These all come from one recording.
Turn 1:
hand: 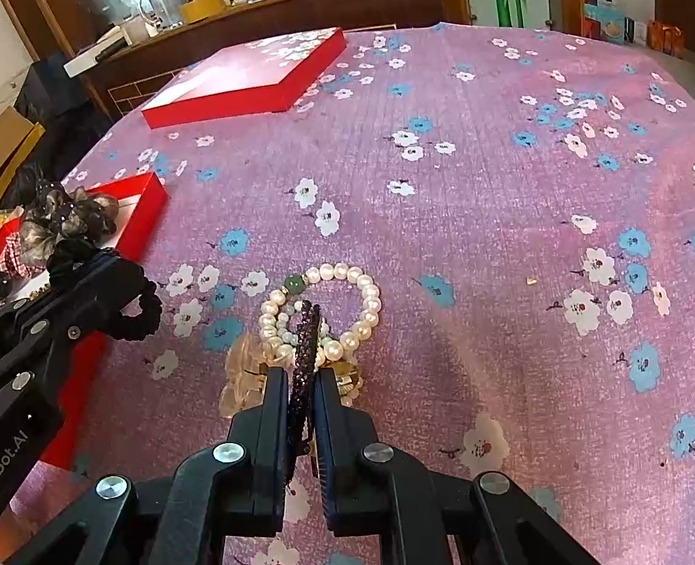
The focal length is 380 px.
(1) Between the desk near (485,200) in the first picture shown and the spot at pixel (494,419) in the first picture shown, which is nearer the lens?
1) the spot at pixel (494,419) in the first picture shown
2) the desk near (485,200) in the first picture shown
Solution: 1
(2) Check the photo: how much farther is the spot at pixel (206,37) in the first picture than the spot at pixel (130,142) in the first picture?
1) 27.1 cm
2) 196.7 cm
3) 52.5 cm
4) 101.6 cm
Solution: 1
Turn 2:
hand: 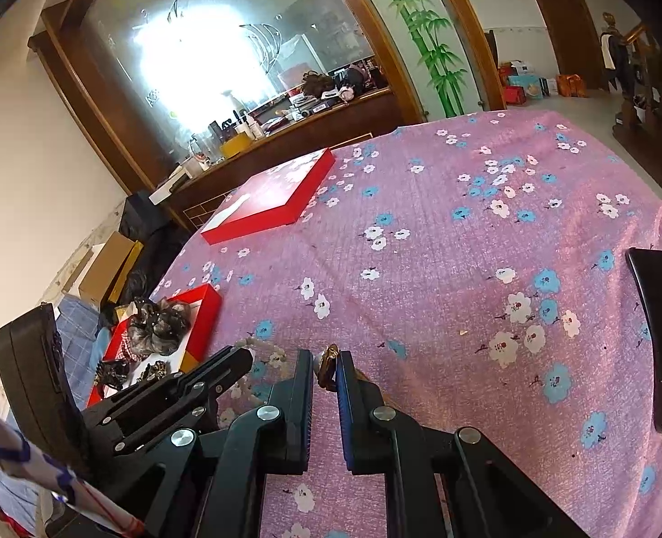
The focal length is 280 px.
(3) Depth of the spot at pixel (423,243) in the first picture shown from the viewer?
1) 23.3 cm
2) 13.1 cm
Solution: 1
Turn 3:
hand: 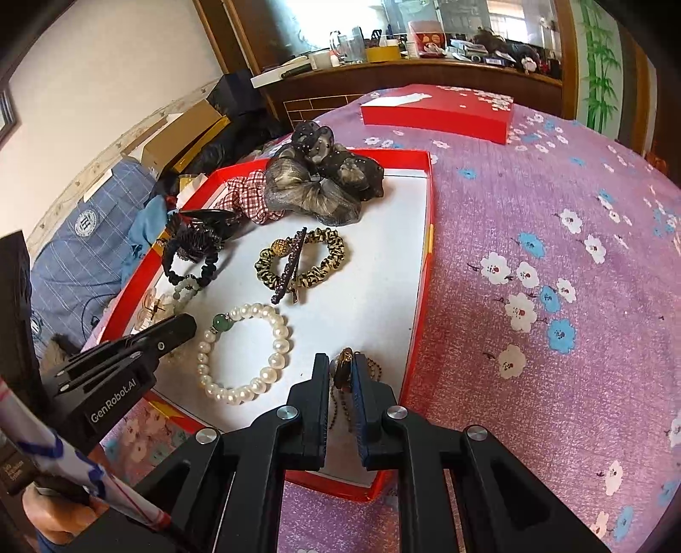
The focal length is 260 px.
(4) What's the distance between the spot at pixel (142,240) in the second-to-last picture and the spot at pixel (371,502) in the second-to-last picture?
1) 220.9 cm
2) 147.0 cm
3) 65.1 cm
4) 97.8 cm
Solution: 2
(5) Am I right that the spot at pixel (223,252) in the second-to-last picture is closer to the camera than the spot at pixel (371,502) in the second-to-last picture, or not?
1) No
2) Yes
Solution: 1
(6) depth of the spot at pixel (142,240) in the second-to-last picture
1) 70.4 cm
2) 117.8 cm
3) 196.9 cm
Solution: 2
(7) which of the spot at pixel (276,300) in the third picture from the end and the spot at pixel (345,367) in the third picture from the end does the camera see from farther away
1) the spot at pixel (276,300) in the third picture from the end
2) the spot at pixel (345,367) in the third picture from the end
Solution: 1
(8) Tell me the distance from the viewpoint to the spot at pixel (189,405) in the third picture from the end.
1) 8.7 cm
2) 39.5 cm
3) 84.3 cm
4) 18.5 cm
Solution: 4
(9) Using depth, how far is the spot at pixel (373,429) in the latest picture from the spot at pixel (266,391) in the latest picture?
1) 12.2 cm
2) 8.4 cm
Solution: 2
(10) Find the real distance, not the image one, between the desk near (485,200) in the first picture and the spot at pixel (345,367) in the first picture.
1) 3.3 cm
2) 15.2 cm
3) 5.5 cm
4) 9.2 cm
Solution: 2
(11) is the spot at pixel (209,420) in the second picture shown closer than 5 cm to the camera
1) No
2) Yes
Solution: 1
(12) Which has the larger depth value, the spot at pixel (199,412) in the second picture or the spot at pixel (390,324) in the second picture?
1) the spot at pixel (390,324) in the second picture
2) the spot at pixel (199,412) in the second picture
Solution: 1
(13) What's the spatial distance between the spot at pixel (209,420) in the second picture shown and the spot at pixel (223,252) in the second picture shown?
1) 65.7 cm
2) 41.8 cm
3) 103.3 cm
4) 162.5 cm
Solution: 2
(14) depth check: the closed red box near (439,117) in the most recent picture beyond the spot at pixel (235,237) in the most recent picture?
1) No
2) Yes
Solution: 2
